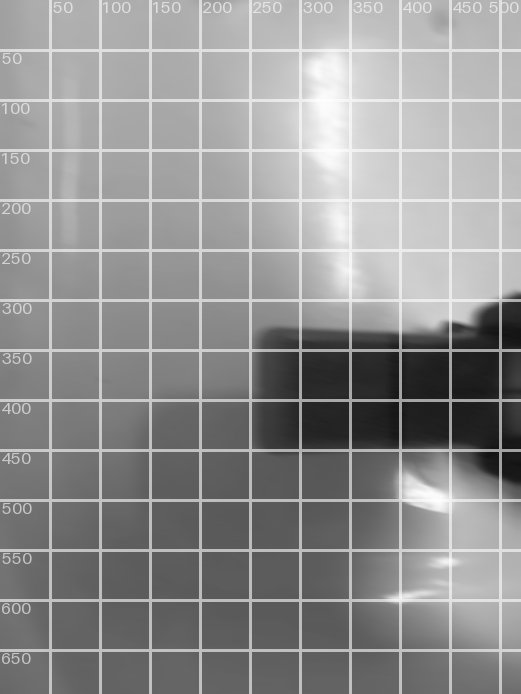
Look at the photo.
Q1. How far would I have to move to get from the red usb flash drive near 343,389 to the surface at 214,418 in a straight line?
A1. 2.3 cm

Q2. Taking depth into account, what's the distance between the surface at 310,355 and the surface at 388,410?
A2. 1.3 cm

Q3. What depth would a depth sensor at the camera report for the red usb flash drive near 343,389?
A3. 8.1 cm

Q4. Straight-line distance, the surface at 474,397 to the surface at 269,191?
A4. 4.4 cm

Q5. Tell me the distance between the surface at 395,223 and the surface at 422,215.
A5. 0.6 cm

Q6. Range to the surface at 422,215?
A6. 11.1 cm

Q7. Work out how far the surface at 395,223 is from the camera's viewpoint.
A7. 10.9 cm

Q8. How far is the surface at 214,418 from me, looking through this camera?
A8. 9.5 cm

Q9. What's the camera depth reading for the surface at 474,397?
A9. 8.8 cm

